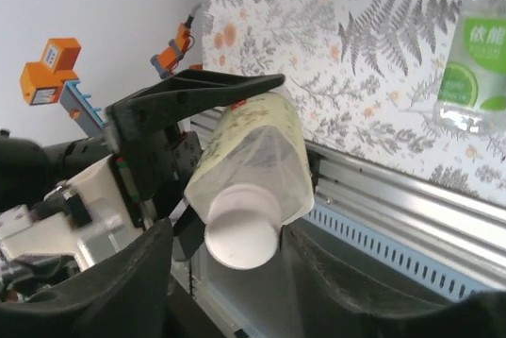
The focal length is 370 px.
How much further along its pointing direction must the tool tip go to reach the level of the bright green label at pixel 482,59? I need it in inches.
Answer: 7.7 inches more.
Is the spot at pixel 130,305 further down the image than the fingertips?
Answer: Yes.
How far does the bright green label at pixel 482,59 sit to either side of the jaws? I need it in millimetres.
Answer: I'd say 213 millimetres to the right.
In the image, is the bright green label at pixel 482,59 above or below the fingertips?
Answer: The bright green label at pixel 482,59 appears above the fingertips in the image.
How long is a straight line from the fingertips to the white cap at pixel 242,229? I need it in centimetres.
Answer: It's 0.8 centimetres.
